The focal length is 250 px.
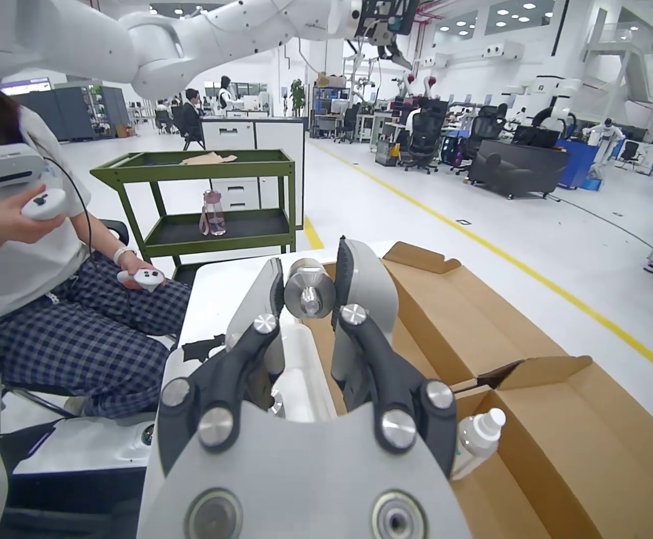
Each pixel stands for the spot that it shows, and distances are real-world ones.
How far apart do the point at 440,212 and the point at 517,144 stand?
175.3 cm

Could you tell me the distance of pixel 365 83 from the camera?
565.0cm

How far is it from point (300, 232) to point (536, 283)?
181.8 centimetres

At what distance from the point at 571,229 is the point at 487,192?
4.027 feet

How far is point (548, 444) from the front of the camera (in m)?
0.253

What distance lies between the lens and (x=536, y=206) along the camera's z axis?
3.033 m

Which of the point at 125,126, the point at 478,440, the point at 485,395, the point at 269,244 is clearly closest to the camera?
the point at 478,440

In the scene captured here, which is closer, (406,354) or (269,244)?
(406,354)

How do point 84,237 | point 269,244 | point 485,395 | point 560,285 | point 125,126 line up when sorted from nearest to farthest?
point 485,395 < point 84,237 < point 269,244 < point 560,285 < point 125,126

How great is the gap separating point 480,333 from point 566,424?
0.172 m

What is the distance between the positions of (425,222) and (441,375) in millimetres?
2281

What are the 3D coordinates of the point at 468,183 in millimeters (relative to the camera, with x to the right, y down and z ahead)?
(2463, -1246, 3780)

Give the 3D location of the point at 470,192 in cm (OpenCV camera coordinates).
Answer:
(222.0, -97.7, 336.5)

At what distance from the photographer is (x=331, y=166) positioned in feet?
13.939

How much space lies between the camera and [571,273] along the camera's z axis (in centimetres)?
171.9

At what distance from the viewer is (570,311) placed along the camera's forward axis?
1.359 m

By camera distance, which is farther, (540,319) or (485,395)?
(540,319)

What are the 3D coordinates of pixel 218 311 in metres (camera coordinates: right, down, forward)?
(-0.212, 0.111, 0.534)

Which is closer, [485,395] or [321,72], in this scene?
[485,395]

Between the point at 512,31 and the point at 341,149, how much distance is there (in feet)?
15.019

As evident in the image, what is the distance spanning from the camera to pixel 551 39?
13.512ft

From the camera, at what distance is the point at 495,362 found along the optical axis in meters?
0.368

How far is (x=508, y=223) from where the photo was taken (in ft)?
8.091
